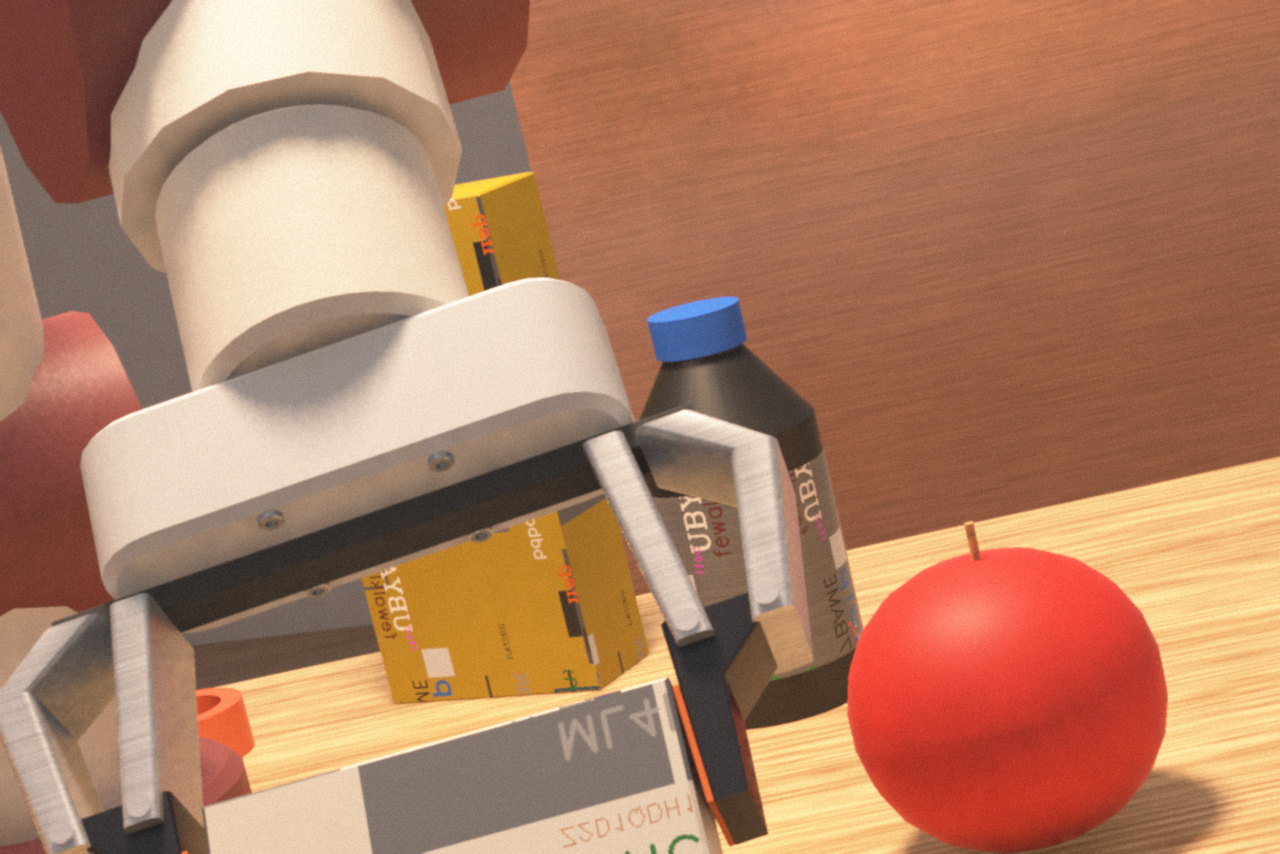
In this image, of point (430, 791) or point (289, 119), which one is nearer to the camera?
point (430, 791)

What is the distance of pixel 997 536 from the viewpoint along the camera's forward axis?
42.54 inches

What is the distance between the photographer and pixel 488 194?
38.21 inches

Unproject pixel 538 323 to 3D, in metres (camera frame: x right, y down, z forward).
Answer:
(-0.019, -0.020, 0.545)

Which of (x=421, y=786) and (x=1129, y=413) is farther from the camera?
(x=1129, y=413)

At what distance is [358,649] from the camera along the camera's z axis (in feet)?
14.45

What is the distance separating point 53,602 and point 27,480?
1.57 inches

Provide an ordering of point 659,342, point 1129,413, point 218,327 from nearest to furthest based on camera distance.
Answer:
point 218,327, point 659,342, point 1129,413

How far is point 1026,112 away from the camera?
2001mm

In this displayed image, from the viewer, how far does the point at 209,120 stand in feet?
1.88

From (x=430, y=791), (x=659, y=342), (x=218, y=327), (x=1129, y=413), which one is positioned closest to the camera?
(x=430, y=791)

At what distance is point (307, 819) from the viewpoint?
51.1 cm

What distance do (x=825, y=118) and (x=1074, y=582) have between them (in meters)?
1.29

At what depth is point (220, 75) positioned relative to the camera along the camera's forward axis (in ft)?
1.87

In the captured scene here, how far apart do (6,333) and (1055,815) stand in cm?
32.8

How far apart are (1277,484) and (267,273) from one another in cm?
59.6

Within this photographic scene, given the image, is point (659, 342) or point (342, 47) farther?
point (659, 342)

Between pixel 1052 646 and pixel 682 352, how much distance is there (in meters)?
0.22

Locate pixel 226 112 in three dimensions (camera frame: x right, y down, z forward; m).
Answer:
(-0.082, -0.063, 0.572)

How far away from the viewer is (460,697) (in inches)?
40.51

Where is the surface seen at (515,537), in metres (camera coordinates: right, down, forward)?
(-0.043, 0.038, 0.998)

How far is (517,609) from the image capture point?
39.62 inches

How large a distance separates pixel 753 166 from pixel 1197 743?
123.7cm
